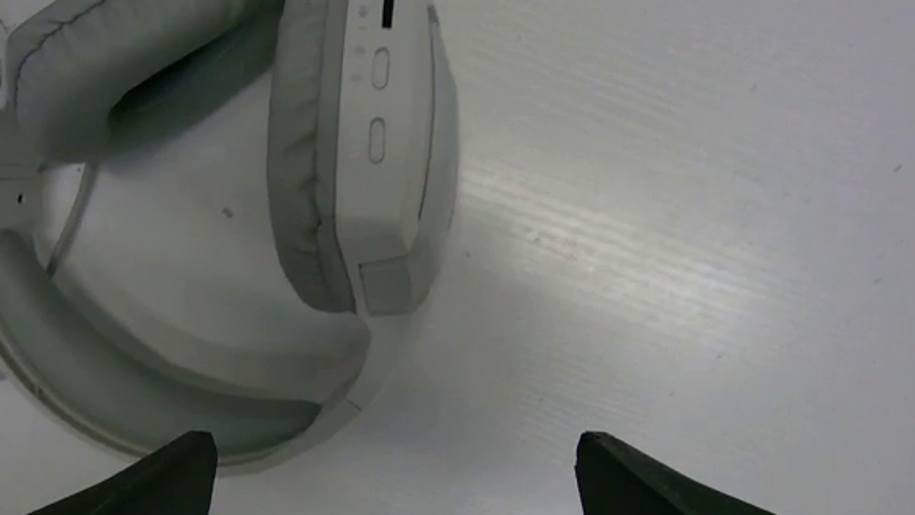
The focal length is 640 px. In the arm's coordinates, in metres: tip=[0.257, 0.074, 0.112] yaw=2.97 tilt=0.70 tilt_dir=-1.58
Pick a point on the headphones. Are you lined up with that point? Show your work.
Headphones: at (86, 31)
Where the gripper would land if it went straight down: (436, 350)
Gap right in the image ≈ -0.095 m
Gap up in the image ≈ 0.106 m
Image right, in the arm's axes = (cos(yaw), sin(yaw)) = (cos(2.97), sin(2.97)) = (-0.985, 0.171)
Image up, in the arm's axes = (-sin(yaw), cos(yaw)) = (-0.171, -0.985)
Move = gap right * image right + gap up * image up = -0.095 * (-0.985, 0.171) + 0.106 * (-0.171, -0.985) = (0.075, -0.121) m
Goal = tip + move = (0.257, 0.074) + (0.075, -0.121) = (0.332, -0.047) m
Distance to move = sqrt(0.075^2 + (-0.121)^2) = 0.142 m
Lined up (within 0.02 m)? 0.142 >= 0.02, so no
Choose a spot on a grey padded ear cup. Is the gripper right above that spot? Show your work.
Grey padded ear cup: at (309, 52)
Where the gripper would land if it went straight down: (436, 350)
Gap right in the image ≈ -0.030 m
Gap up in the image ≈ 0.098 m
Image right, in the arm's axes = (cos(yaw), sin(yaw)) = (cos(2.97), sin(2.97)) = (-0.985, 0.171)
Image up, in the arm's axes = (-sin(yaw), cos(yaw)) = (-0.171, -0.985)
Move = gap right * image right + gap up * image up = -0.030 * (-0.985, 0.171) + 0.098 * (-0.171, -0.985) = (0.013, -0.102) m
Goal = tip + move = (0.257, 0.074) + (0.013, -0.102) = (0.270, -0.028) m
Distance to move = sqrt(0.013^2 + (-0.102)^2) = 0.103 m
Lined up (within 0.02 m)? 0.103 >= 0.02, so no
